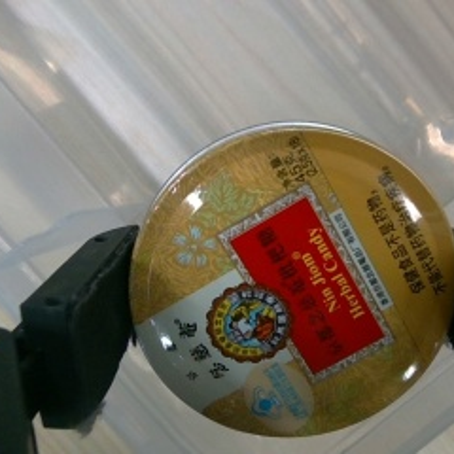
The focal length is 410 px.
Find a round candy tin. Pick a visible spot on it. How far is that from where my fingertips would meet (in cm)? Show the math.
Where the fingertips would meet: pixel (285, 250), depth: about 11.2 cm
Round candy tin: pixel (294, 265), depth: about 7.3 cm
Forward = object depth - fingertip depth = 7.3 - 11.2 = -3.9 cm
Right of the fingertips: about -0.2 cm
Down from the fingertips: about 0.0 cm
Total distance = sqrt(forward^2 + right^2 + down^2) = sqrt((-3.9)^2 + (-0.2)^2 + 0.0^2) = 3.9 cm
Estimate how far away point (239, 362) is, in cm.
7.6
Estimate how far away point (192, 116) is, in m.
0.192
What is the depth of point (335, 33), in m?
0.190
